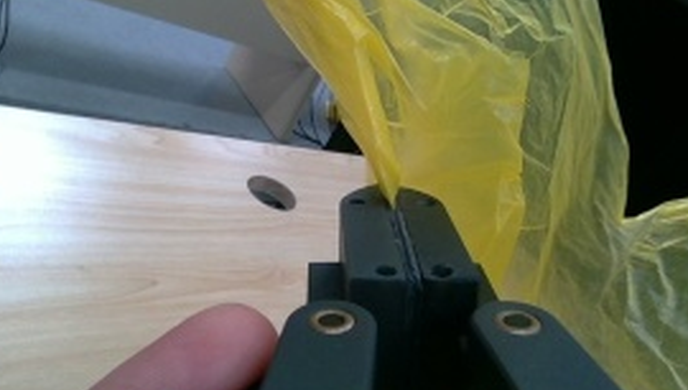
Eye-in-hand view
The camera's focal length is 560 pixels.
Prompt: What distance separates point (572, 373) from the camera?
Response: 0.063 metres

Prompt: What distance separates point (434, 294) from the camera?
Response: 0.082 metres

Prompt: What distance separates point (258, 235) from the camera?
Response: 0.445 metres

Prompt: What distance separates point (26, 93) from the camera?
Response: 1.526 metres

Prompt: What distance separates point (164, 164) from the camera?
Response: 0.458 metres

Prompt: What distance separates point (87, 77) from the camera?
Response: 1.743 metres

